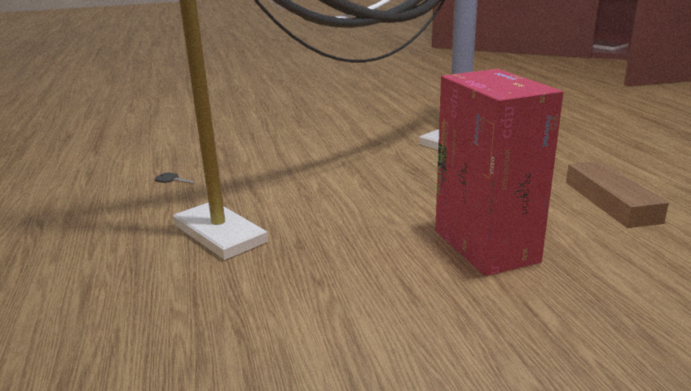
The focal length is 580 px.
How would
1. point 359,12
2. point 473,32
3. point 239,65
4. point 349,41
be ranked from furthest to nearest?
1. point 349,41
2. point 239,65
3. point 473,32
4. point 359,12

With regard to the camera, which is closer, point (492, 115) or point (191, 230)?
point (492, 115)

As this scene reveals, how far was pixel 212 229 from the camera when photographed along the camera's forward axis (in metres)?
0.589

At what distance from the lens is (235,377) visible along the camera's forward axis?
41.2 cm

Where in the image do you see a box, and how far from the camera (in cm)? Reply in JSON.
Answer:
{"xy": [495, 167], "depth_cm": 47.7}

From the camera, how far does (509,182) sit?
488mm

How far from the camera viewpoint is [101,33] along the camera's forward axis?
6.340 ft

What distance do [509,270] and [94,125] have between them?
75.6 cm

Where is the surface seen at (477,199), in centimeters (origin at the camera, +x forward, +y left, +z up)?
(50.9, -11.6, -0.4)

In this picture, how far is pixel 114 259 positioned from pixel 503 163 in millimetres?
381

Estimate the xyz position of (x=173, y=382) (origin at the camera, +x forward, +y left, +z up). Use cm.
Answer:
(41.0, 12.2, -13.2)

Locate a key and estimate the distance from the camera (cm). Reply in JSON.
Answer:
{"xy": [170, 178], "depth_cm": 74.7}

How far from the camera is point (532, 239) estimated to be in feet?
1.713

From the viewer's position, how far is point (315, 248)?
0.576m

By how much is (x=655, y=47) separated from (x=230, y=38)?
1170 millimetres

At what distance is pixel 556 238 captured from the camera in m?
0.580

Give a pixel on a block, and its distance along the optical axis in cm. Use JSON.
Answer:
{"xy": [617, 195], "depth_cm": 61.0}

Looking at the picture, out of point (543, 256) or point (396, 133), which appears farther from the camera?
point (396, 133)

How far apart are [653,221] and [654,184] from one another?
0.114m

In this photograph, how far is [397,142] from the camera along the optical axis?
2.800 feet
